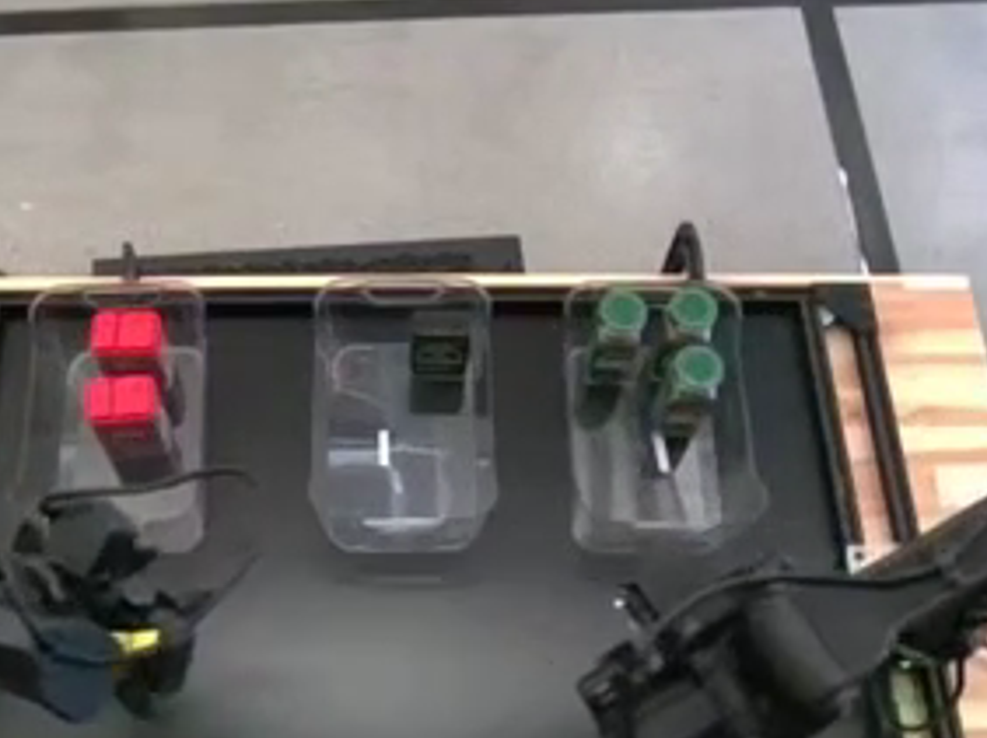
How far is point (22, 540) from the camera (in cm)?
84.1
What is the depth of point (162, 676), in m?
0.763
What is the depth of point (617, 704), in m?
0.786
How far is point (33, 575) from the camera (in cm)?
76.8
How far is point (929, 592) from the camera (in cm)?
62.6
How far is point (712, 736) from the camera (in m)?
0.676
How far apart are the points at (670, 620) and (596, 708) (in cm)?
8.4
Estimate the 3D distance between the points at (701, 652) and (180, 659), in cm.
34.4
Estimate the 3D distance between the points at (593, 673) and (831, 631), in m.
0.207
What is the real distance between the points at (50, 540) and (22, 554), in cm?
8.0
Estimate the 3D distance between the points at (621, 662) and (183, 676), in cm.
30.8
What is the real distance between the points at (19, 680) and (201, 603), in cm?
20.3
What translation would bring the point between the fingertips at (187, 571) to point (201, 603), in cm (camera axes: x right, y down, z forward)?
1.6, 2.1, -3.2
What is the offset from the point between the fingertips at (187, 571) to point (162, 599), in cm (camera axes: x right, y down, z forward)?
-0.2, 1.1, -8.5
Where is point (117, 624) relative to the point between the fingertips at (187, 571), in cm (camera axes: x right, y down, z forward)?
-3.4, 2.8, -9.0
